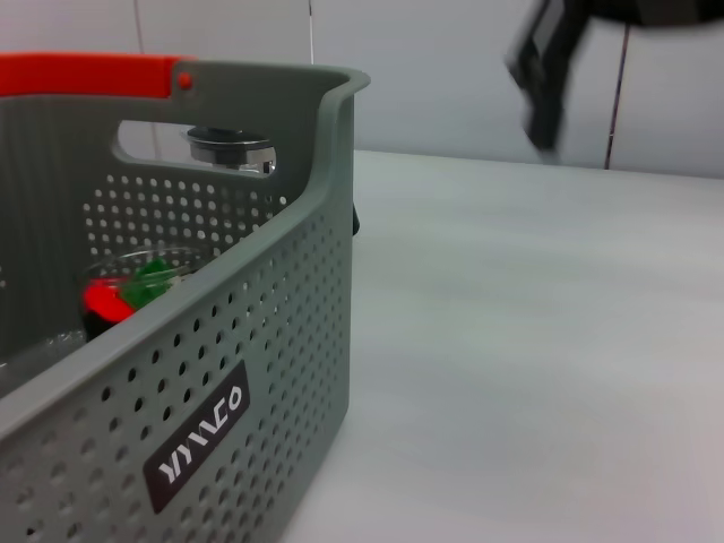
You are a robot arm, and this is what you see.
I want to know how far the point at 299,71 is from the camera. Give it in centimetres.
Roughly 34.9cm from the viewpoint.
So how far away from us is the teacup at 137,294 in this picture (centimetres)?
Looks like 36.1cm.
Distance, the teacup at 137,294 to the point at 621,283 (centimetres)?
About 36.7cm apart.
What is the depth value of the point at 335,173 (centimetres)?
Close to 30.6cm.
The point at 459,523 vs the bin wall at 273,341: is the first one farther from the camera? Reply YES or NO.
YES
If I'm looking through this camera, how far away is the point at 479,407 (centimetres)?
Looks like 40.2cm.
